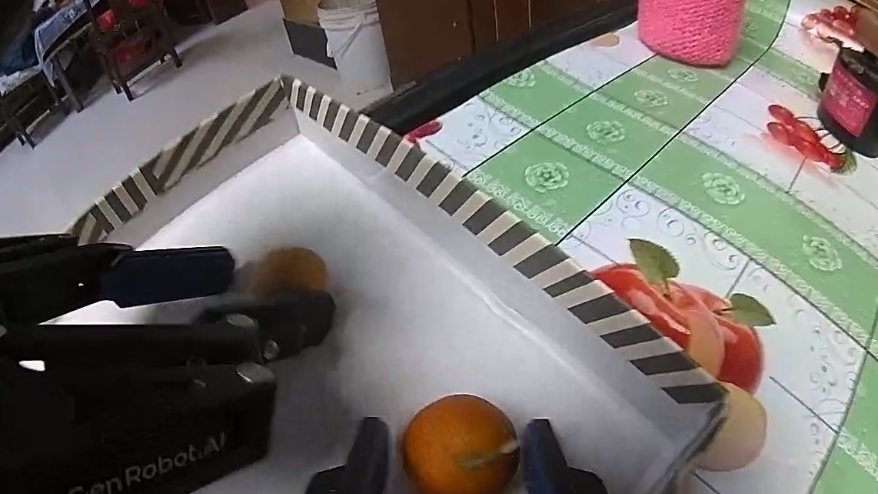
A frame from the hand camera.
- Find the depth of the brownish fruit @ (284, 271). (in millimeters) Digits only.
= 151
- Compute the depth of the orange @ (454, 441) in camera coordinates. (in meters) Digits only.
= 0.110
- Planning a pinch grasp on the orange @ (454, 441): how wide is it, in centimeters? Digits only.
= 2.9
